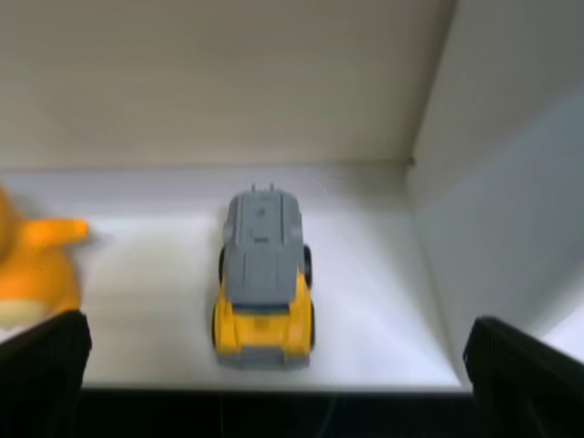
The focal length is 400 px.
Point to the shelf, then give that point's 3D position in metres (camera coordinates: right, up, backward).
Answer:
(385, 245), at (0.069, -0.020, -0.305)

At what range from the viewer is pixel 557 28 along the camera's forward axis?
15.7 cm

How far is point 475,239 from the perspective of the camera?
222 mm

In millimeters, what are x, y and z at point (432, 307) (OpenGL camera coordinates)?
(93, -59, -273)

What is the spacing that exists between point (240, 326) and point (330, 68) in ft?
0.61

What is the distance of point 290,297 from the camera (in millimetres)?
208

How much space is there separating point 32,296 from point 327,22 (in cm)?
25.3

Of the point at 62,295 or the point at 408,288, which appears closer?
the point at 62,295

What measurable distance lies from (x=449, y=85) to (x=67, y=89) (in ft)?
0.88

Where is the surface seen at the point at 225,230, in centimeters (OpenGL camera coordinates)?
(-4.0, -0.7, -23.2)

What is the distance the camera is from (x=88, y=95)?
0.29 meters

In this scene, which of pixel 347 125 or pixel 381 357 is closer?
pixel 381 357

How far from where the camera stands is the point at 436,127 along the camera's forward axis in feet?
0.89

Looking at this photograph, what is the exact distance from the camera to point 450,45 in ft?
0.81

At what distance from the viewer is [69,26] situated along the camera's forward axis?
246mm

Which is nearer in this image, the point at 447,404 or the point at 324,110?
the point at 447,404

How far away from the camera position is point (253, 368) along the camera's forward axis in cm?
24.3

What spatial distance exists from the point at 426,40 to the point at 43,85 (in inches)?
10.84

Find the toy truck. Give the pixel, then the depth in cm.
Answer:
(263,286), 20.9 cm
